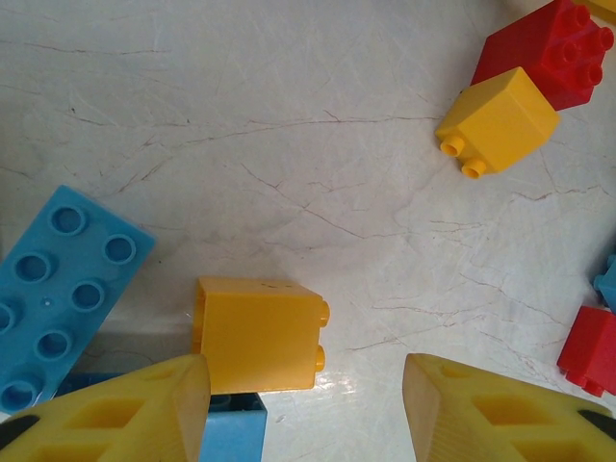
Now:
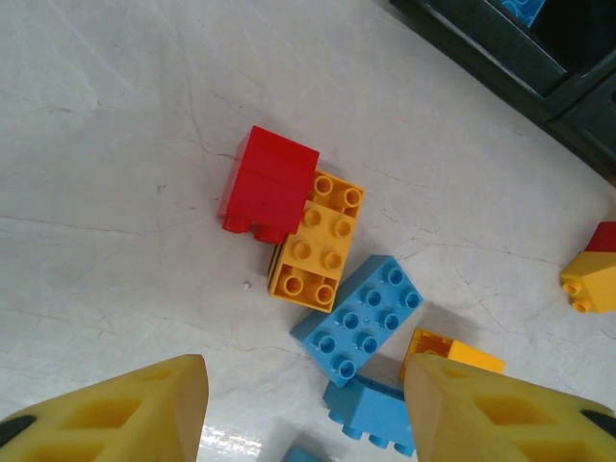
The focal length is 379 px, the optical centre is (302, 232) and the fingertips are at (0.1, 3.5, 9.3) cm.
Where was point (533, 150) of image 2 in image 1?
out of view
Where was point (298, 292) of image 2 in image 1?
out of view
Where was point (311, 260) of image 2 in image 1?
out of view
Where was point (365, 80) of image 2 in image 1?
out of view
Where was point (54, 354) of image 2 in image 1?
out of view
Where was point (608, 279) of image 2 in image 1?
[495, 117]
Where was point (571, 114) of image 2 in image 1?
out of view
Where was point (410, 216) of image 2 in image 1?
[129, 108]
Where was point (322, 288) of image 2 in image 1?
out of view
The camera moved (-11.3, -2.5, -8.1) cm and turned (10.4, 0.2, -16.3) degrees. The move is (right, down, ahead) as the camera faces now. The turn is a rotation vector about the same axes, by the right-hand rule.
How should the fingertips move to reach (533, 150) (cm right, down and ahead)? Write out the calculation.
Same point in image 1: out of view, so can't triangulate
Estimated depth: about 25.7 cm
Right of the camera: about 15.9 cm
Down from the camera: about -5.6 cm
From the fingertips = (right, down, depth) - fingertips = (15.9, -5.6, 25.7) - (0.1, 3.5, 9.3) = (15.8, -9.1, 16.4) cm
Would closing now pinch that exact spot? no
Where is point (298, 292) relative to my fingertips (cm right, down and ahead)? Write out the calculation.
Same point in image 1: out of view, so can't triangulate
Estimated depth: about 17.0 cm
Right of the camera = (x - centre x) * depth / focal length = (298 - 302) * 17.0 / 379 = -0.2 cm
Down from the camera = (y - centre y) * depth / focal length = (292 - 232) * 17.0 / 379 = 2.7 cm
From the fingertips = (right, down, depth) - fingertips = (-0.2, 2.7, 17.0) - (0.1, 3.5, 9.3) = (-0.3, -0.8, 7.7) cm
Would closing now pinch that exact spot? no
